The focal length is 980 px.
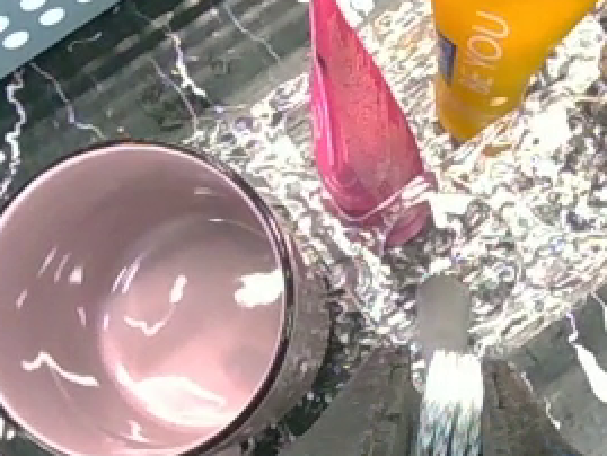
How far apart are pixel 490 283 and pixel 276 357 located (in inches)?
2.36

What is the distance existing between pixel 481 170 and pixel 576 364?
10.4 centimetres

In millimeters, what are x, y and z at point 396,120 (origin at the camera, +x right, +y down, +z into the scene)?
(24, -27, 250)

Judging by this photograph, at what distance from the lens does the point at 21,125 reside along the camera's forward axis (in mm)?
380

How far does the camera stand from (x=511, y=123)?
0.265 metres

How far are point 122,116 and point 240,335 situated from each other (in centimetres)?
9.4

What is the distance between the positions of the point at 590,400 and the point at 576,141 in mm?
111

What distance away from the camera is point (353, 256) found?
270 millimetres

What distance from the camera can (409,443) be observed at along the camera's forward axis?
0.124 m

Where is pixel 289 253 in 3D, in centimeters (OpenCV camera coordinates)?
(-0.2, 0.7, 26.4)

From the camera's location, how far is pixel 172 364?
35.1cm

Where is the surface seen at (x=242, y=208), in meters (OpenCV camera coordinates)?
(-0.018, -0.006, 0.324)

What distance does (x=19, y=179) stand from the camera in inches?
14.82

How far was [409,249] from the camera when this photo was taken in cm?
26.5

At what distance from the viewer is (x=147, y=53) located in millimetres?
376

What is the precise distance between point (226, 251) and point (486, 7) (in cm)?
15.2

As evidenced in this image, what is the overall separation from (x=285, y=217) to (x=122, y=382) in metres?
0.105

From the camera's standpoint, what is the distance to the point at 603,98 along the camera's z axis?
260 millimetres
